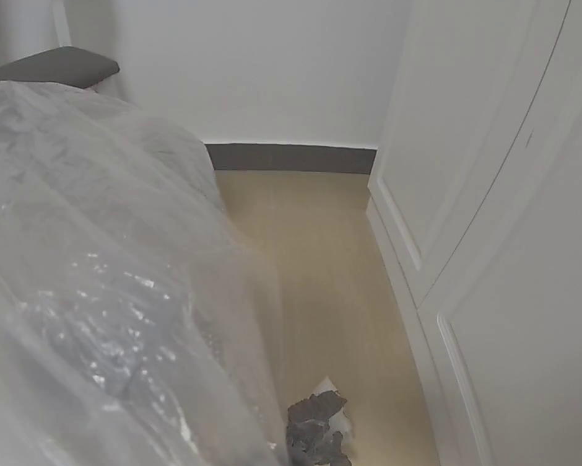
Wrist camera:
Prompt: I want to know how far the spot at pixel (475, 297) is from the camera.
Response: about 399 mm

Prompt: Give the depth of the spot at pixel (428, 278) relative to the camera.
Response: about 530 mm

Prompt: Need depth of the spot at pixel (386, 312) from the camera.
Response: about 658 mm

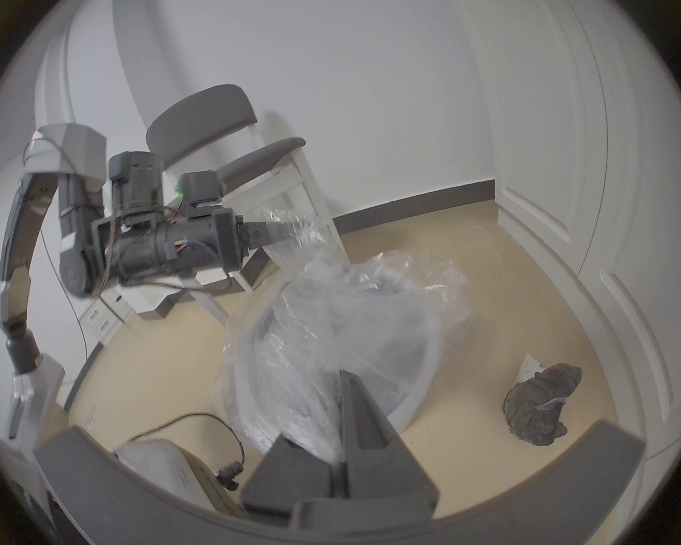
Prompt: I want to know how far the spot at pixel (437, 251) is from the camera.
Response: about 594 mm

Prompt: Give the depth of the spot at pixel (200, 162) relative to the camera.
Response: about 613 mm

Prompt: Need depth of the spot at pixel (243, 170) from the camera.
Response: about 295 mm

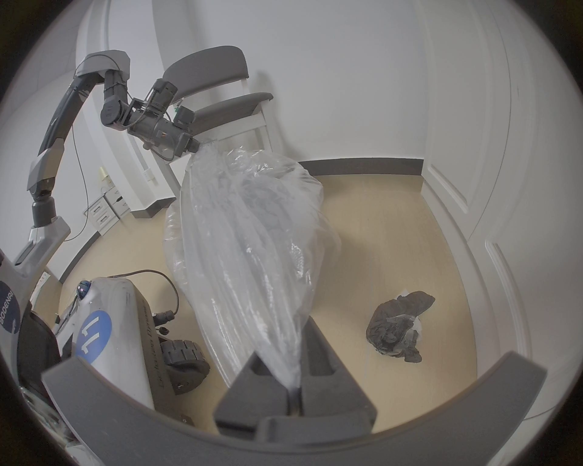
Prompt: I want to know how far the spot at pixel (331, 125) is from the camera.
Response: about 681 mm

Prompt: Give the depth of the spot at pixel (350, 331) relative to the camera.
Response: about 285 mm

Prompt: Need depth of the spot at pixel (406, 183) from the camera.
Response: about 657 mm

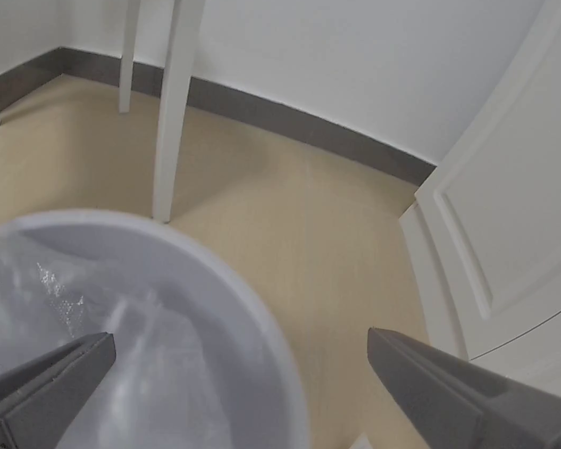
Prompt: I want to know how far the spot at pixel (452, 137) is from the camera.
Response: about 749 mm

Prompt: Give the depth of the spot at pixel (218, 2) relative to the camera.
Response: about 515 mm

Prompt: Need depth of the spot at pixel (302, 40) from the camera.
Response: about 583 mm

